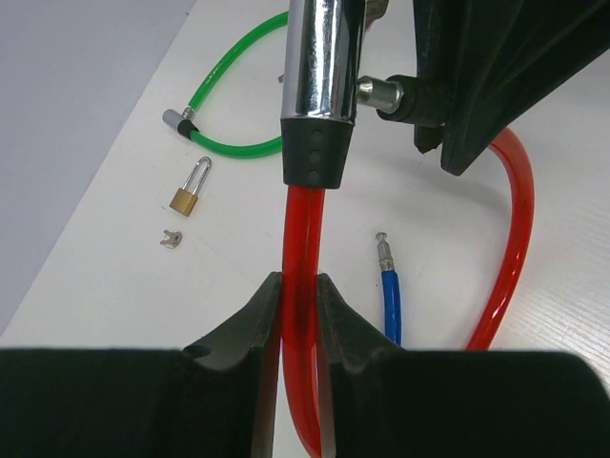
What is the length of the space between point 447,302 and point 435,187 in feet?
0.299

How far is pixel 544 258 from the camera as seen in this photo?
244 mm

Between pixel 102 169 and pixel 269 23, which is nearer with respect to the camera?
pixel 269 23

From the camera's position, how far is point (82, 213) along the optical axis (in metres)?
0.557

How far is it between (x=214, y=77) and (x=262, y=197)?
7.84 inches

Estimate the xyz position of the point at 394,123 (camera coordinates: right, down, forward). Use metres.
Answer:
(0.077, -0.098, 0.329)

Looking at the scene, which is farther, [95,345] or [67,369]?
[95,345]

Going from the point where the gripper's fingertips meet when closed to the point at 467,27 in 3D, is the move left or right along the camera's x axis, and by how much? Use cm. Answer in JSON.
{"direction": "right", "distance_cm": 5.5}

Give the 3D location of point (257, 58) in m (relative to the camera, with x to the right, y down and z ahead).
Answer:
(-0.060, -0.213, 0.448)

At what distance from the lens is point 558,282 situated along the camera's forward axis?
0.237 metres

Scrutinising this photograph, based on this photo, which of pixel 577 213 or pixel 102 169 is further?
pixel 102 169

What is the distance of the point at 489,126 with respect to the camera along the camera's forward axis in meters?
0.148

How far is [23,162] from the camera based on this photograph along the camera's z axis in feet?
1.628

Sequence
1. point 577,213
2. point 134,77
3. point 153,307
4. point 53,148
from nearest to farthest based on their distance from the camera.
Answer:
point 577,213 → point 153,307 → point 53,148 → point 134,77

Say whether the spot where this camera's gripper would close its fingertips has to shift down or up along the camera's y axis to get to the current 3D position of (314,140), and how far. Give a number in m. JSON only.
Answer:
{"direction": "up", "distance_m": 0.047}

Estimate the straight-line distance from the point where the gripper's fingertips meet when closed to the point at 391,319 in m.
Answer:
0.148

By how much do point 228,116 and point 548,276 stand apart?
1.208 feet

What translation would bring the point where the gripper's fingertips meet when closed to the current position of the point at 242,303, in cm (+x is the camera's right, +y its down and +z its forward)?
(-5.9, 4.9, 21.1)

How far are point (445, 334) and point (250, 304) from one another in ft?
0.652

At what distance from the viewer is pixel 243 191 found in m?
0.400

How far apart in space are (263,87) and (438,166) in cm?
23.5

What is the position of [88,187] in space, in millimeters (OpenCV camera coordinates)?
(-340, -72, 570)

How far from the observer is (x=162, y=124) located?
51.3cm

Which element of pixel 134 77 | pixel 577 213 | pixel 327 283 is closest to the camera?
pixel 327 283

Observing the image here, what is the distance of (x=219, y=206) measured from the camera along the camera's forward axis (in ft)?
1.351

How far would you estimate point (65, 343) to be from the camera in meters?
0.491

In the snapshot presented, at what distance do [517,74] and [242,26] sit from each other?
0.444 meters
